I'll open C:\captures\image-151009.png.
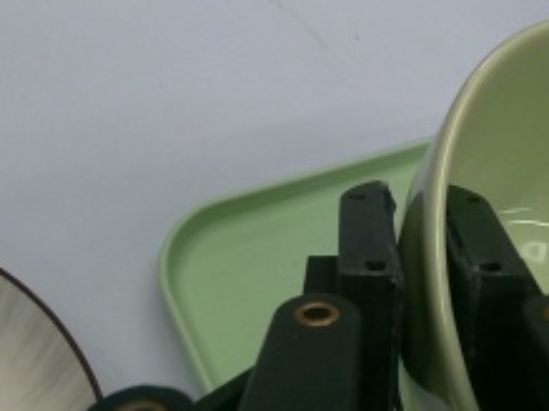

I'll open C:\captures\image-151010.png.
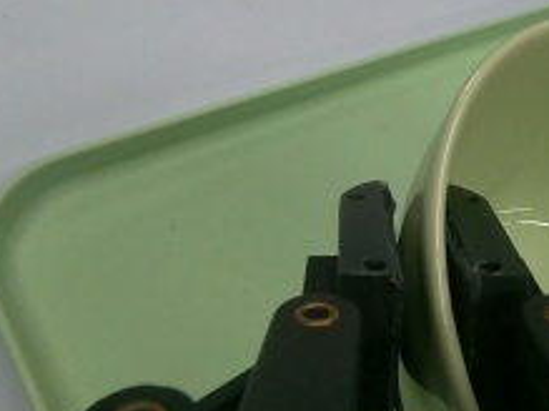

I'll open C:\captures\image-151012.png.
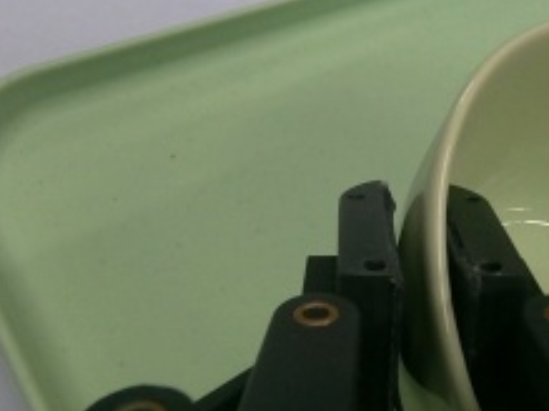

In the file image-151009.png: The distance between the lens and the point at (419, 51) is 13.4 in.
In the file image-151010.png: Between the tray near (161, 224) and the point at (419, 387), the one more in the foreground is the point at (419, 387).
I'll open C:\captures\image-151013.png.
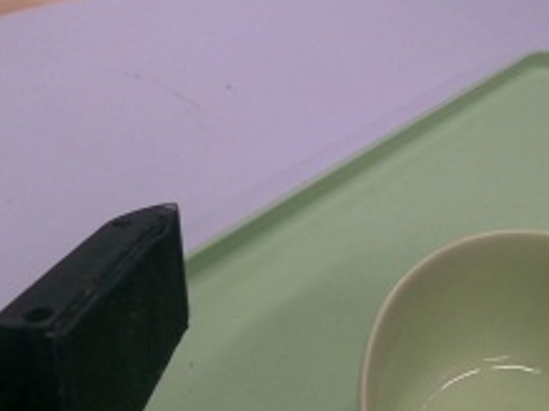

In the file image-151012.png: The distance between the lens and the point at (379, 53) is 7.8 in.
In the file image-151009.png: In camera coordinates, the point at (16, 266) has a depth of 8.3 in.
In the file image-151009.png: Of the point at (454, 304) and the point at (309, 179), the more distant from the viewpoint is the point at (309, 179).
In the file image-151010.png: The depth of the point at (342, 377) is 2.4 in.
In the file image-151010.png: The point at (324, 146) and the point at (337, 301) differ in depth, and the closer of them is the point at (337, 301).
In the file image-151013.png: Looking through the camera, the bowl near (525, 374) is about 7.9 in away.
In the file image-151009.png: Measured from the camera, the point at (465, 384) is 2.8 in away.
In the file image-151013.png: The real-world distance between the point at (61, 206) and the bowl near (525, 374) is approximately 8.2 in.
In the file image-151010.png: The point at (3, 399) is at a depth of 6.2 in.
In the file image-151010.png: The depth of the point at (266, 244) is 7.6 in.
